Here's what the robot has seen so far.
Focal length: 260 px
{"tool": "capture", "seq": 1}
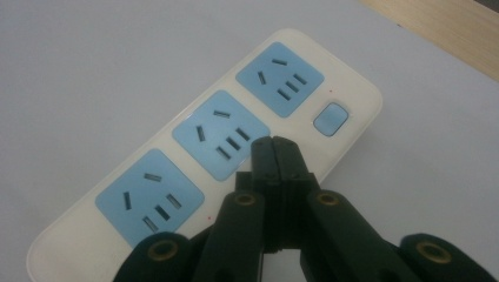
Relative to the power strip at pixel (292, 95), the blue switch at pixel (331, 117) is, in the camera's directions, 18mm right, 11mm down and 3mm back.
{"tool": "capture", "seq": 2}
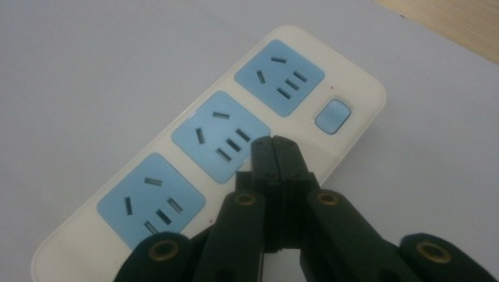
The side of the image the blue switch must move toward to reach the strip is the left.
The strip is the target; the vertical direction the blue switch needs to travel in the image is down.
